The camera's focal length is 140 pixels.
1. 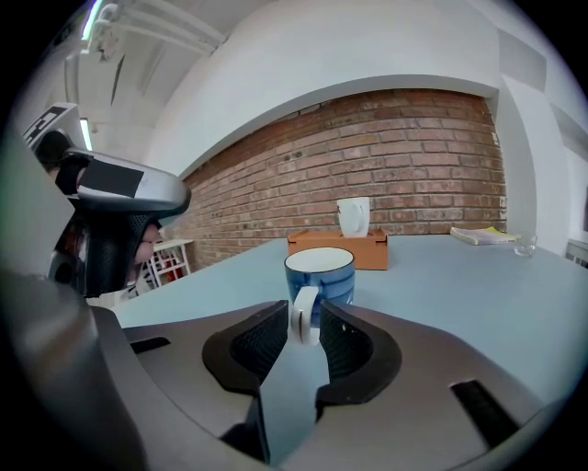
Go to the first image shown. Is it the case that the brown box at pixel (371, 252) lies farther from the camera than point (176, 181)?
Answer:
Yep.
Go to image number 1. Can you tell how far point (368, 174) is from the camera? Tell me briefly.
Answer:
The camera is 53.6 cm from point (368, 174).
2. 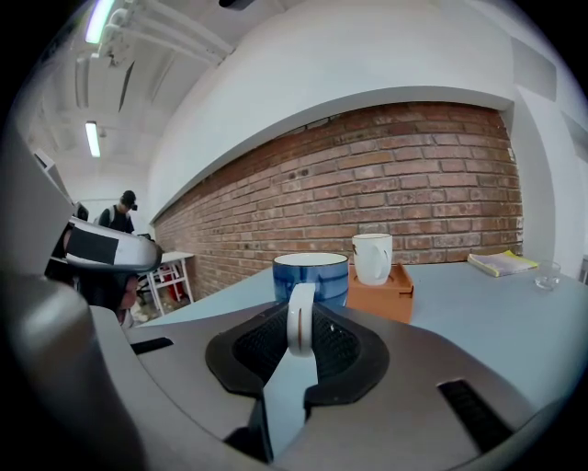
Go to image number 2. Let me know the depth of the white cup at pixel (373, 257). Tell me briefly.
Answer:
It's 21.7 cm away.
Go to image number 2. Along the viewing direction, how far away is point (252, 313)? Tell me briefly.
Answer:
8.5 cm.
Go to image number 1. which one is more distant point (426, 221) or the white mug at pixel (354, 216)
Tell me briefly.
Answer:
I'd go with point (426, 221).
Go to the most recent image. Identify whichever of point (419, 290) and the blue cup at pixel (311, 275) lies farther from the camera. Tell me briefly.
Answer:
Point (419, 290) is the farther one.
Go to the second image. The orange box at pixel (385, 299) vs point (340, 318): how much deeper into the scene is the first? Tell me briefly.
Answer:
Around 12.5 cm deeper.
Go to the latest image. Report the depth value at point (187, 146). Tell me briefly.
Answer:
Around 100.6 cm.
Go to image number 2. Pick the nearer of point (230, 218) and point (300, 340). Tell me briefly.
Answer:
Point (300, 340) is nearer.
